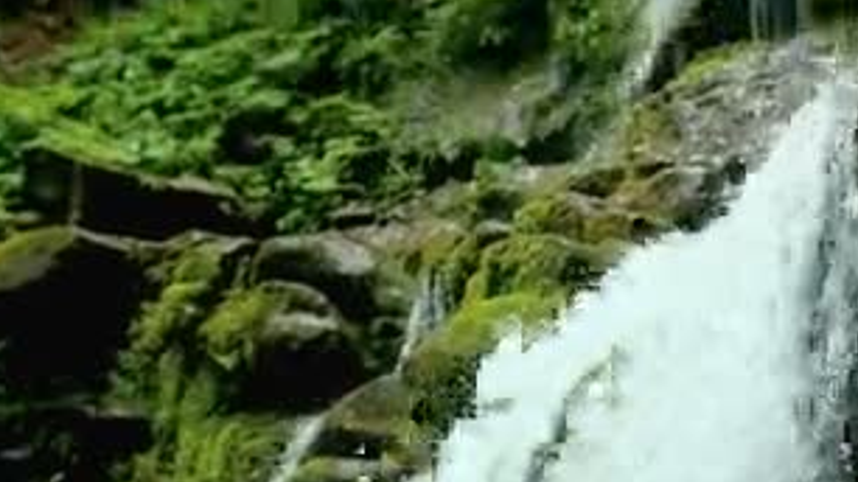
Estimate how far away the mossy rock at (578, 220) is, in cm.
464.8
